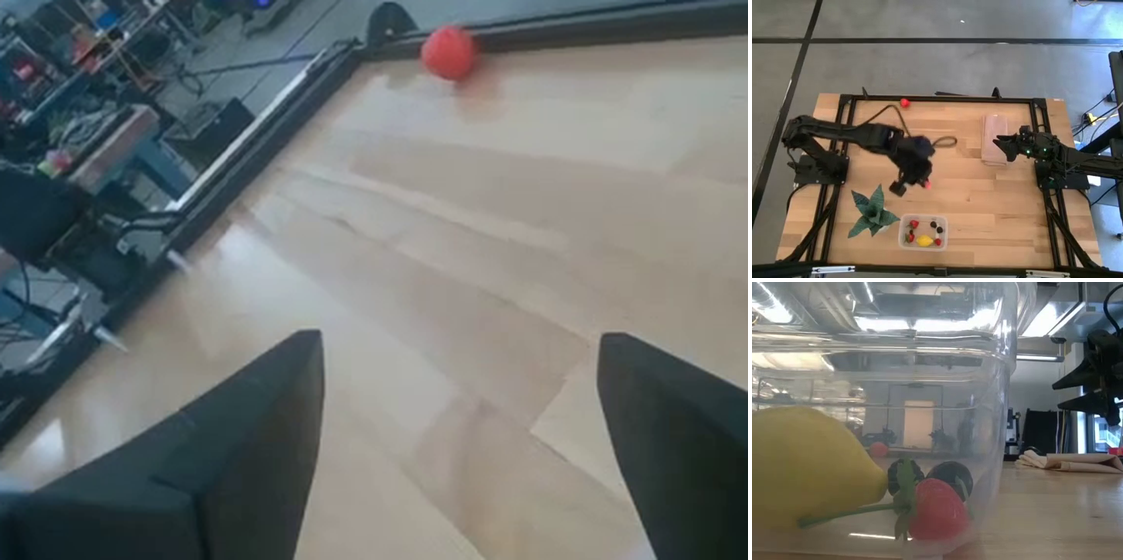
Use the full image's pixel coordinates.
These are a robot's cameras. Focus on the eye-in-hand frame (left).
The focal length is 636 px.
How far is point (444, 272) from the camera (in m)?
0.370
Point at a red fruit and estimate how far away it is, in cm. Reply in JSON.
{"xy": [452, 50], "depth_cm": 51.8}
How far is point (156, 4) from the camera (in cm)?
441.9
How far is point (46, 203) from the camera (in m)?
0.610
